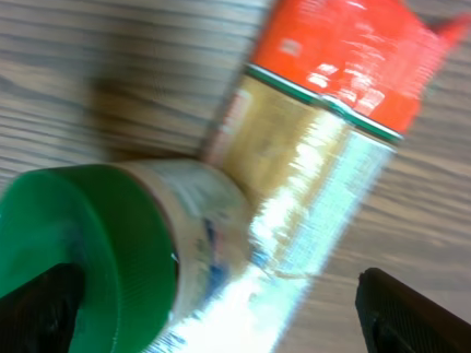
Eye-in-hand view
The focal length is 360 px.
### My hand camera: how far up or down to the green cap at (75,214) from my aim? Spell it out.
Two centimetres up

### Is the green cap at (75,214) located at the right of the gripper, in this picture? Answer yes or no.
No

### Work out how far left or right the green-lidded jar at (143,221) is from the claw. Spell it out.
Two centimetres left

